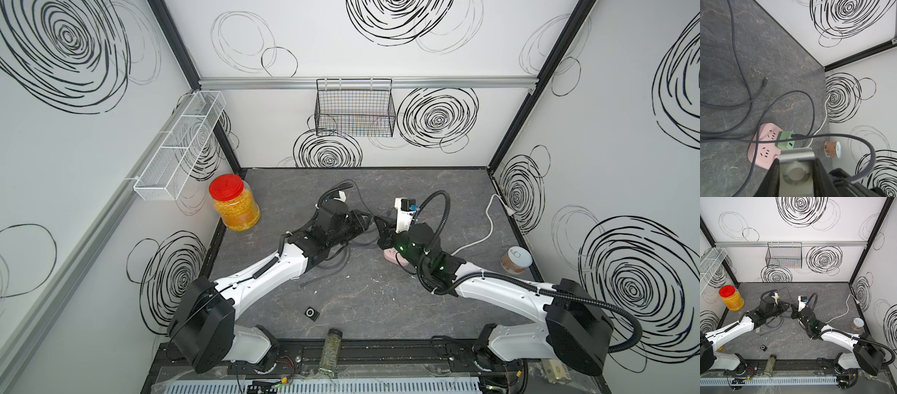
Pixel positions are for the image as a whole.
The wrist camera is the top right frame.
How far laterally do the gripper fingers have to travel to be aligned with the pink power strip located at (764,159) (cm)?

7.9 cm left

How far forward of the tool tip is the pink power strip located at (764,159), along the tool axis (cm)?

11.2 cm

